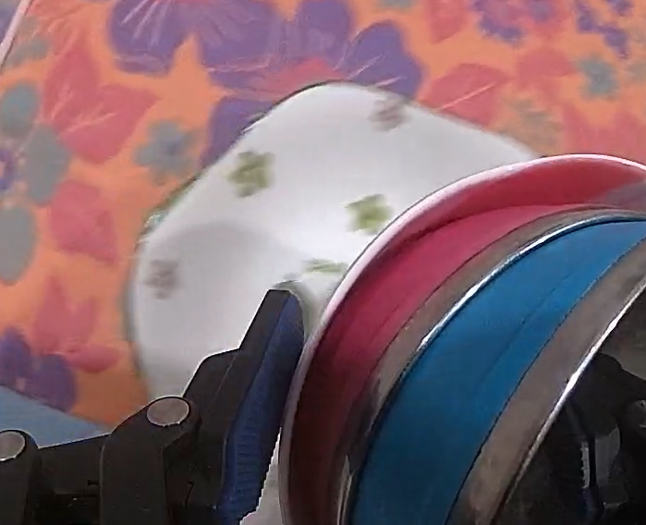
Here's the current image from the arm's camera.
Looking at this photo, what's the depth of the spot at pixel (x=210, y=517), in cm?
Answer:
Approximately 7.4 cm.
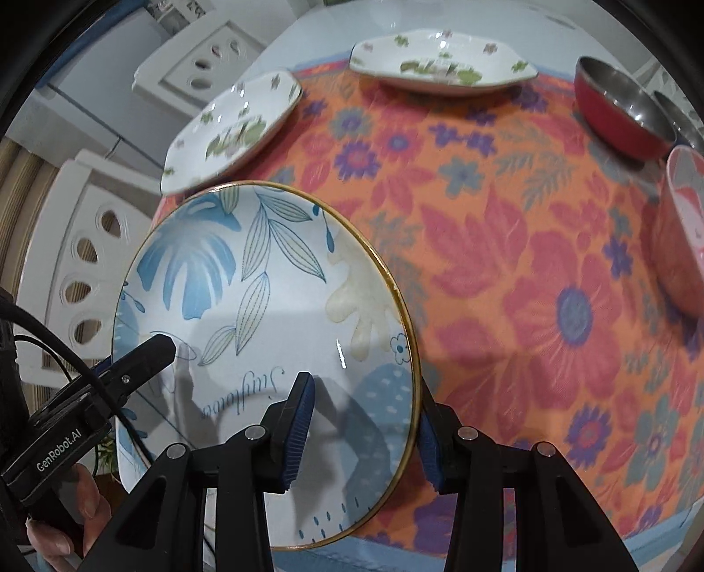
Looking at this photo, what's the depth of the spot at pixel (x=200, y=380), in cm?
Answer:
Approximately 13.6 cm.
